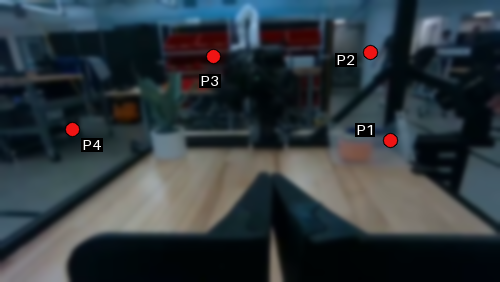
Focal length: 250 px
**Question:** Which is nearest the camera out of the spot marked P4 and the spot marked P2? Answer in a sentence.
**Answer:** Of the spot marked P4 and the spot marked P2, the camera is closer to the spot marked P4.

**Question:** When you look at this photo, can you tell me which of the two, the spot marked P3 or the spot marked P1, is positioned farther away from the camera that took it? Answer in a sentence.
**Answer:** As for the spot marked P3 and the spot marked P1, the farther away is the spot marked P3.

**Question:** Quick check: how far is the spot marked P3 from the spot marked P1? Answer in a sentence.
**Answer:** The vector from the spot marked P3 to the spot marked P1 has a length of 3.51m.

